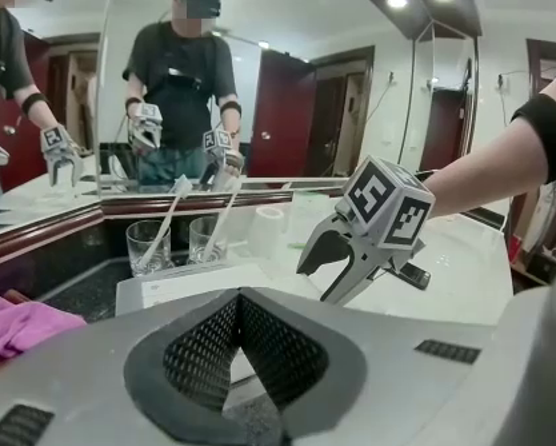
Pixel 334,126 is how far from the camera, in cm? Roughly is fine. 195 centimetres
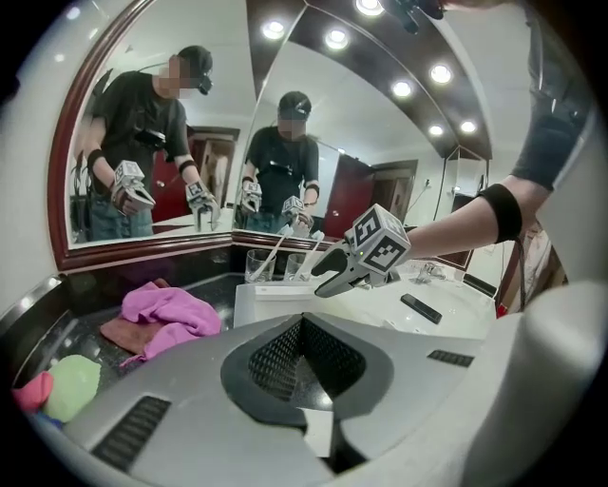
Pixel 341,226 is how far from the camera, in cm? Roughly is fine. 211 centimetres
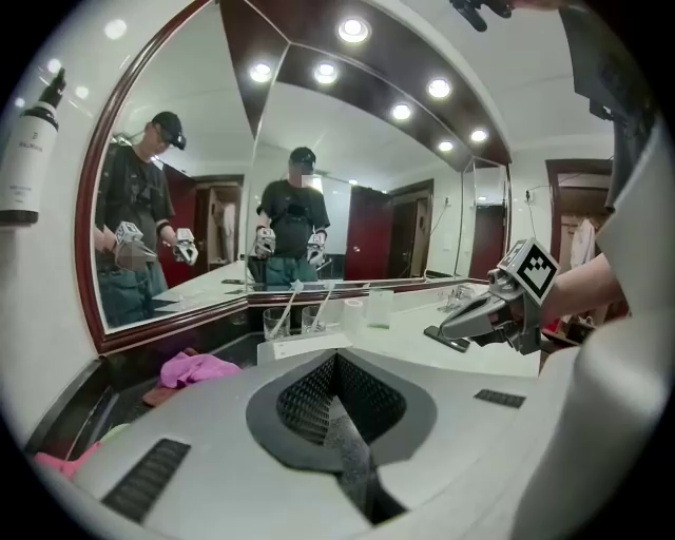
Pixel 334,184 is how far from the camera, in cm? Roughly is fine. 202 centimetres
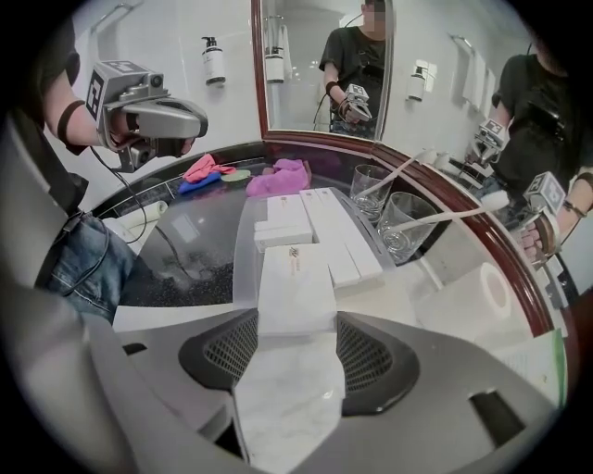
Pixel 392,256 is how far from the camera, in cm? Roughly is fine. 20 centimetres
